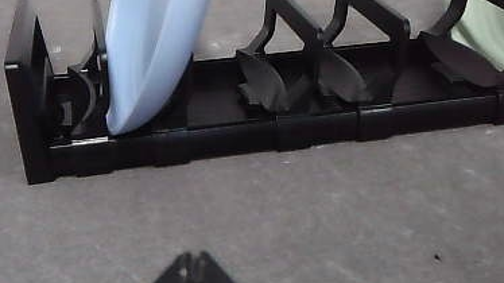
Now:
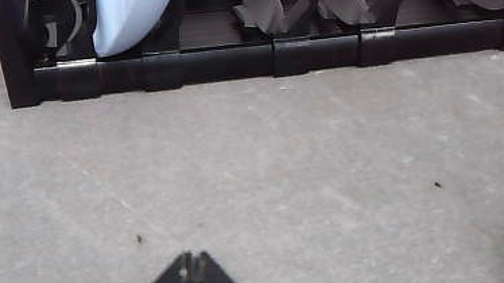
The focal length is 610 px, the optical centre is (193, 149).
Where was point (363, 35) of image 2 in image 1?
[361, 112]
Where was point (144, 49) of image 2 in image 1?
[155, 126]
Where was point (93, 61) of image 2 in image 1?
[106, 139]
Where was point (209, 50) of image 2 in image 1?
[215, 127]
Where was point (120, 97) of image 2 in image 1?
[131, 173]
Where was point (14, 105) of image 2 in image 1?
[30, 181]
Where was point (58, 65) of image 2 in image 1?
[73, 143]
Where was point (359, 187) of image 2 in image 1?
[361, 260]
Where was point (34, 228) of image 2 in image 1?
out of view
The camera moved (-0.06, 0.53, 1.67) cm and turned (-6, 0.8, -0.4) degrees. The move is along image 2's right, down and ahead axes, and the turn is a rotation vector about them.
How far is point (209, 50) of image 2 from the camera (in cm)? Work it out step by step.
Match in image 1: (215, 127)
Lens distortion: small
With the camera's turn undone = (215, 127) rotated by (6, -0.8, 0.4) degrees = (207, 63)
Parallax in y = 63 - 50 = 13 px
Pixels from centre = 63 - 149 = -86 px
Depth = (focal length * move down - pixels from centre * move ahead) / parallax = (610 * 0.53 - (-86) * 1.67) / 13 = (323.3 - (-143.62)) / 13 = 466.92 / 13 = 35.9 cm
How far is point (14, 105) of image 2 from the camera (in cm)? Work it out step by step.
Match in image 1: (30, 181)
Lens distortion: small
With the camera's turn undone = (30, 181) rotated by (6, -0.8, 0.4) degrees = (21, 116)
Parallax in y = 116 - 105 = 11 px
Pixels from centre = 116 - 149 = -33 px
Depth = (focal length * move down - pixels from centre * move ahead) / parallax = (610 * 0.53 - (-33) * 1.67) / 11 = (323.3 - (-55.11)) / 11 = 378.41 / 11 = 34.4 cm
